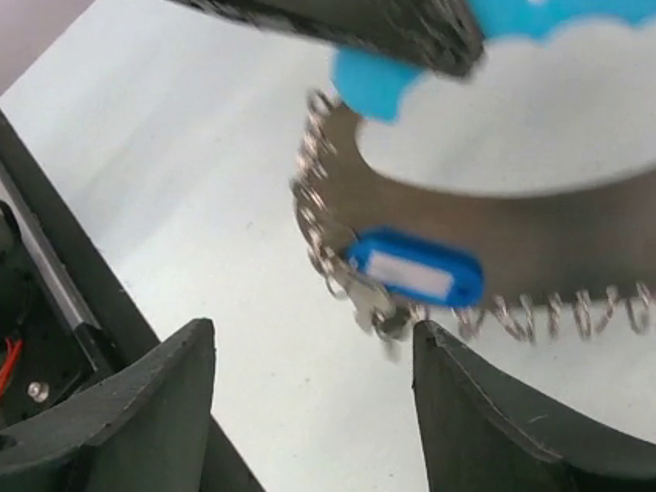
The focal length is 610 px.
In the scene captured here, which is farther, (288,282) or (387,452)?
(288,282)

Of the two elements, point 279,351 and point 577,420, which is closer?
point 577,420

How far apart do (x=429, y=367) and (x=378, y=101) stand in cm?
8.8

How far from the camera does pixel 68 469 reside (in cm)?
6.5

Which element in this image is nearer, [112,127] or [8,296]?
[8,296]

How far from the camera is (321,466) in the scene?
1.049 ft

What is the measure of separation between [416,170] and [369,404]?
14.5 centimetres

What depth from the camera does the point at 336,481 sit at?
12.32 inches

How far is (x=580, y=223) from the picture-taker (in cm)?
19.6

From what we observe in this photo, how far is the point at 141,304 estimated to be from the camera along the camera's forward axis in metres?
0.42

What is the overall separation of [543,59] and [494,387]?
32.7 cm

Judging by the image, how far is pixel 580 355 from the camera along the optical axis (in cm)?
29.4

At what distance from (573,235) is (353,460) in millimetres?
177

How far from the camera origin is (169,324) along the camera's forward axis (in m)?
0.40

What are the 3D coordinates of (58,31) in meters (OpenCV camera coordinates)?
(-0.294, -0.233, 0.655)

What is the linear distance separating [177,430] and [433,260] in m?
0.12

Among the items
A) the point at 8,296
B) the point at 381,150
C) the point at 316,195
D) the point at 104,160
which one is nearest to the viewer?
the point at 316,195

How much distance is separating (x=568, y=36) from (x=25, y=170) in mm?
456

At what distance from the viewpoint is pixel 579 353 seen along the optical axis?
29.5 centimetres

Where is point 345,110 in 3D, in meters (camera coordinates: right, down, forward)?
(0.005, -0.042, 0.191)

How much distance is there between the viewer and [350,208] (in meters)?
0.21

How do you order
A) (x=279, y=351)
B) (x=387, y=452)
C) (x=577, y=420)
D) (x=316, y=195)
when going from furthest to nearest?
(x=279, y=351) > (x=387, y=452) > (x=316, y=195) > (x=577, y=420)

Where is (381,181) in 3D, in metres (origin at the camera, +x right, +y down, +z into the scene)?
(0.018, -0.021, 0.202)
